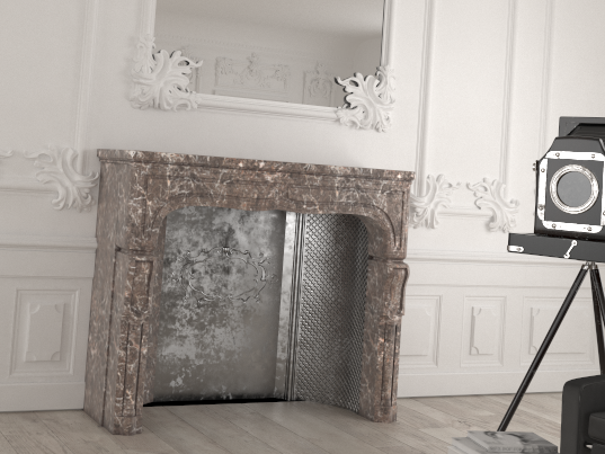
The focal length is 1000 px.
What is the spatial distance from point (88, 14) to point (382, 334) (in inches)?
83.9

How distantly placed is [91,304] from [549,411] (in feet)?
8.48

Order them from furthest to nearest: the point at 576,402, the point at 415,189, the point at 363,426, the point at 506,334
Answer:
the point at 506,334
the point at 415,189
the point at 363,426
the point at 576,402

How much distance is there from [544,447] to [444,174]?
8.25 feet

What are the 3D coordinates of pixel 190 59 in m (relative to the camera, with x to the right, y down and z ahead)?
(-0.56, -0.84, 4.92)

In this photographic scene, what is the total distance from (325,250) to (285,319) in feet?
1.39

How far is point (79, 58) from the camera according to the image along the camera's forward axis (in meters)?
4.63

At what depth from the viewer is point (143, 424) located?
4635mm

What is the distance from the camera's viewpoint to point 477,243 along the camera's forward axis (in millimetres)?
5880

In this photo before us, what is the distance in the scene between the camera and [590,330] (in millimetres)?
6348

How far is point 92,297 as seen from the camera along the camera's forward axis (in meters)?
4.74

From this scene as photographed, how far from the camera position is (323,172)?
4.79 meters

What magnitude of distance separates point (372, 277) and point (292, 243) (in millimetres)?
506

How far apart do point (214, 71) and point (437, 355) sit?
2074 millimetres

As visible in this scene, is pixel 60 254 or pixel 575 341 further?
pixel 575 341

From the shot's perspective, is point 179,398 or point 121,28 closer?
point 121,28

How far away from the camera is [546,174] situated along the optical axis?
4029mm

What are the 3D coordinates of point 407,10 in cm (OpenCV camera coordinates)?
(59, -121, 553)

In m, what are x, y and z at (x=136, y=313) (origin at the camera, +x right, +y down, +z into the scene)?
(-0.73, 0.38, 4.40)

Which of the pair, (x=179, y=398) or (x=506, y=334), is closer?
(x=179, y=398)

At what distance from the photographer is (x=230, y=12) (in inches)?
197

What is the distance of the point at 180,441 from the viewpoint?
14.5ft

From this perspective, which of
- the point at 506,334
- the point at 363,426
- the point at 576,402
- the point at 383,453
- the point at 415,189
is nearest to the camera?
the point at 576,402
